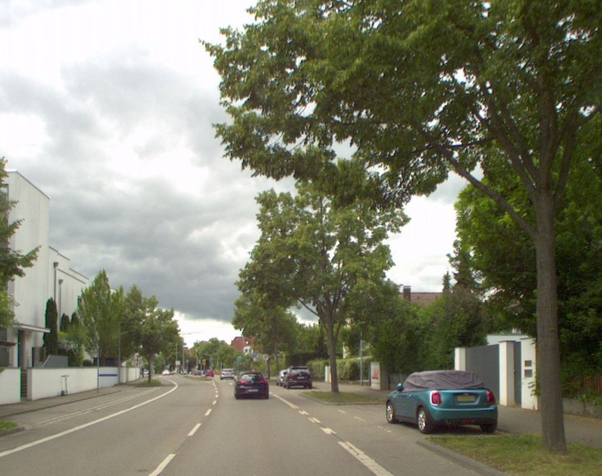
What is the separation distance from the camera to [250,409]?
20.6 m

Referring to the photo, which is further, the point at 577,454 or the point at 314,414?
the point at 314,414

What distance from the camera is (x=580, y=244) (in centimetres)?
1488

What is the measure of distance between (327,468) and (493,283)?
26.4 feet

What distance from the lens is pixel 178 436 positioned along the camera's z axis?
12211 millimetres

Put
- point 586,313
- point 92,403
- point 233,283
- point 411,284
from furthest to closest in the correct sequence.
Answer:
1. point 411,284
2. point 233,283
3. point 92,403
4. point 586,313

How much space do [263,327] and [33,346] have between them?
22.3 m

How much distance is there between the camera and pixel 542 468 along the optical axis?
7.36 m

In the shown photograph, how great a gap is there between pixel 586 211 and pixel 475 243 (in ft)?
14.9

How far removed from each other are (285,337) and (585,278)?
41.5 meters

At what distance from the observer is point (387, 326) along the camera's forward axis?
88.2ft

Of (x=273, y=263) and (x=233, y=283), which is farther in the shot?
(x=233, y=283)

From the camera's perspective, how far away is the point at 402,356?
29.1 metres

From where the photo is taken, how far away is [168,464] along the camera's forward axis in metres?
8.48

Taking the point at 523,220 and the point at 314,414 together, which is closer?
the point at 523,220

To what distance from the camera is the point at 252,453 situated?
963cm

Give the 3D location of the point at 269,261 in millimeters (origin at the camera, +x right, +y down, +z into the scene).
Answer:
(-1568, 1163, 27070)

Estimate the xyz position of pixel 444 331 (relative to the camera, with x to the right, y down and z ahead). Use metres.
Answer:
(5.91, 3.89, 23.76)

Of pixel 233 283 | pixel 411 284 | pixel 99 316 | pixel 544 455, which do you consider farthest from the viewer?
pixel 411 284

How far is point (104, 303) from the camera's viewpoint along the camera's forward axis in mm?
49769

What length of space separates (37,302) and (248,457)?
30599mm

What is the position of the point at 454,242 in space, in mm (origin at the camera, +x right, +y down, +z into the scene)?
(3980, 218, 15531)

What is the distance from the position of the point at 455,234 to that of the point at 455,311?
315 inches
